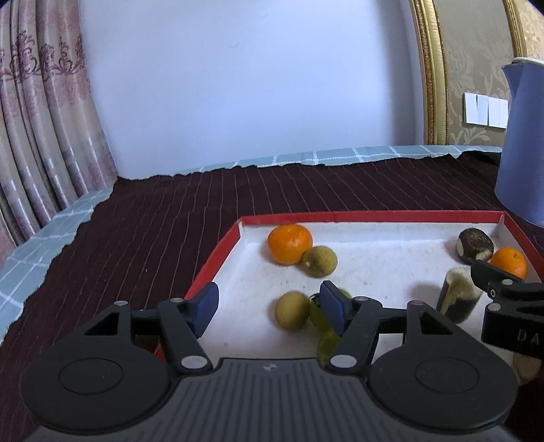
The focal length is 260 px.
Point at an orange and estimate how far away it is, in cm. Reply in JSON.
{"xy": [288, 241], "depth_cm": 23.8}
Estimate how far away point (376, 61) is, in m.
0.59
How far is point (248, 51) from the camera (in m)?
0.65
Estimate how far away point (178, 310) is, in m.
0.09
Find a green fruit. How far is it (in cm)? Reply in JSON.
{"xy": [320, 261], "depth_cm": 21.8}
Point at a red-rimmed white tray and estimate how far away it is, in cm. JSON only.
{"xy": [395, 258], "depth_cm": 22.6}
